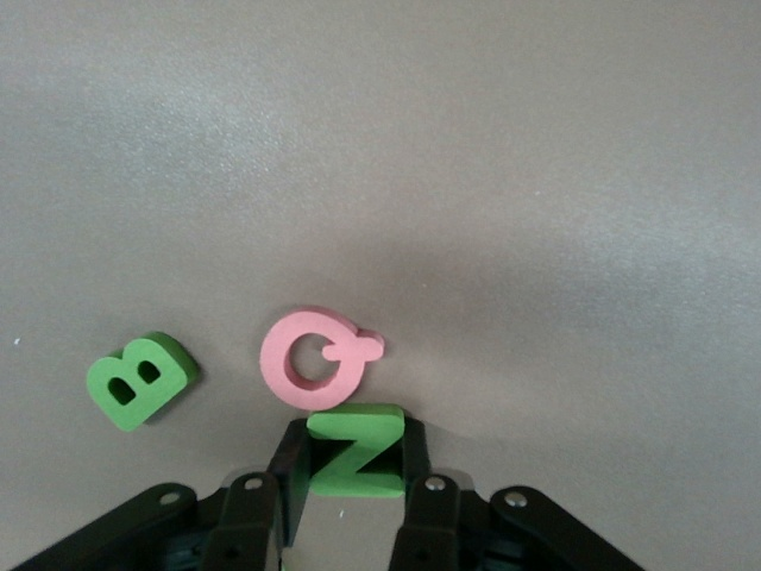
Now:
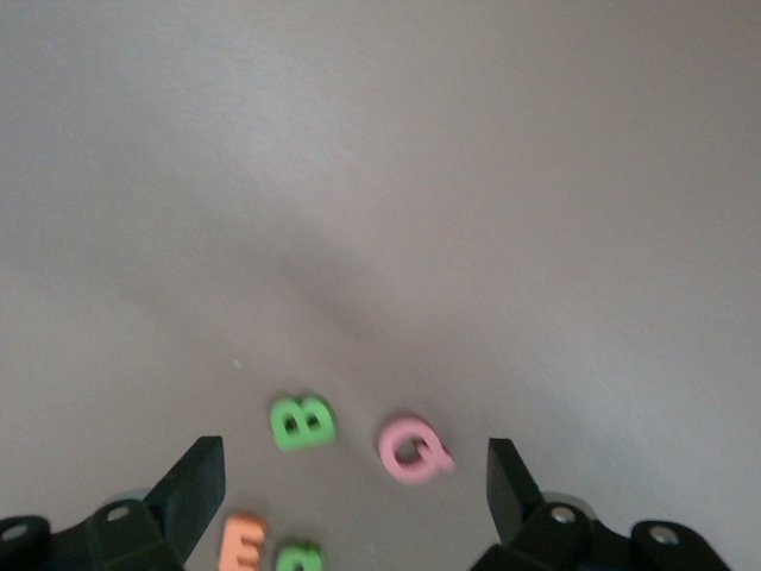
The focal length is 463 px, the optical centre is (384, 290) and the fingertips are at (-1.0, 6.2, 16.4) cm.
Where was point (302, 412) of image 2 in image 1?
[127, 364]
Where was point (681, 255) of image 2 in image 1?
out of view
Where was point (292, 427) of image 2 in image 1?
[123, 390]
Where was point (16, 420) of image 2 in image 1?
out of view
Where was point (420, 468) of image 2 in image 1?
[330, 377]
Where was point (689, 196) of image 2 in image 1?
out of view
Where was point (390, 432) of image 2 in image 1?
[267, 339]
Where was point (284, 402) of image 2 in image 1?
[98, 362]
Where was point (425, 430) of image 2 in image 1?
[321, 321]
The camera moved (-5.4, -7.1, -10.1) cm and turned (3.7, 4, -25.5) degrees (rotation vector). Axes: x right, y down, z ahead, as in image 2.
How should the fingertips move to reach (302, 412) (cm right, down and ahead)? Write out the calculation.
In image 1: (127, 364)
Lens distortion: small
Corrected for the turn = (127, 364) rotated by (-3.7, -4, 25.5) degrees = (69, 266)
Parallax in x = 69 − 302 = -233 px
Pixels from centre = 69 − 384 = -315 px
Depth = (focal length × move right − pixels from centre × move ahead) ÷ parallax = (463 × (-5.4) − (-315) × (-10.1)) ÷ (-233) = (-2500.2 − 3181.5) ÷ (-233) = -5681.7 ÷ (-233) = 24.4 cm
Right of the camera = (x − centre x) × depth ÷ focal length = (302 − 384) × 24.4 ÷ 463 = -4.3 cm
Down from the camera = (y − centre y) × depth ÷ focal length = (412 − 290) × 24.4 ÷ 463 = 6.4 cm
From the fingertips = (right, down, depth) − fingertips = (-4.3, 6.4, 24.4) − (-1.0, 6.2, 16.4) = (-3.3, 0.2, 8.0) cm
If I closed now, would that point be between the fingertips? no
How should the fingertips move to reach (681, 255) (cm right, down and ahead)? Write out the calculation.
In image 1: out of view, so can't triangulate
Estimated depth ≈ 24.1 cm
Right of the camera ≈ 15.7 cm
Down from the camera ≈ -1.9 cm
From the fingertips = (right, down, depth) − fingertips = (15.7, -1.9, 24.1) − (-1.0, 6.2, 16.4) = (16.7, -8.1, 7.7) cm
If I closed now, would that point be between the fingertips? no
